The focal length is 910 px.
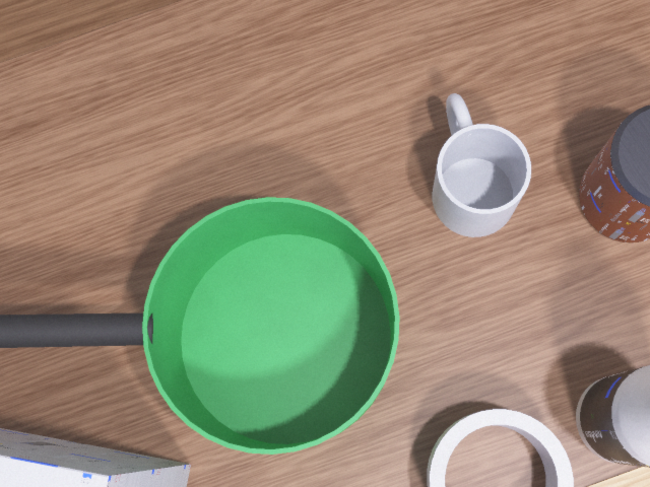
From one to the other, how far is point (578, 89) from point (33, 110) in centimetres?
43.9

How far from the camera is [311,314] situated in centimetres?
69.2

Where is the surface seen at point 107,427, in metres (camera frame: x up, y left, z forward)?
(-0.138, 0.164, 0.689)

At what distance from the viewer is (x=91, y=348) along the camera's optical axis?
2.303 feet

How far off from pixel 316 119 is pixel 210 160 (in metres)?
0.090

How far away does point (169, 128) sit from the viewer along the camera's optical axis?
2.411 feet

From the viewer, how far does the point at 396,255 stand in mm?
701

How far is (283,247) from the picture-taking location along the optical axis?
2.310 feet

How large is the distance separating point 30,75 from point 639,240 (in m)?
0.501

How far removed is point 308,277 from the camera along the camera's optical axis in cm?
69.8

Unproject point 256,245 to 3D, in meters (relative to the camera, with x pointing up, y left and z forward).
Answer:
(-0.001, 0.053, 0.706)

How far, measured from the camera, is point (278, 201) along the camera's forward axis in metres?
0.617

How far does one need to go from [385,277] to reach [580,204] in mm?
185

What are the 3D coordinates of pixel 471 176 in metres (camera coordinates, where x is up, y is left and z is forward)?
(0.052, -0.114, 0.706)

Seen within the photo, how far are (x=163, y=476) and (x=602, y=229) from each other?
36.3cm

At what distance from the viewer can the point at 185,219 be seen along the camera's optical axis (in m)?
0.718

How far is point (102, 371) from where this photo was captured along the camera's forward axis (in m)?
0.698
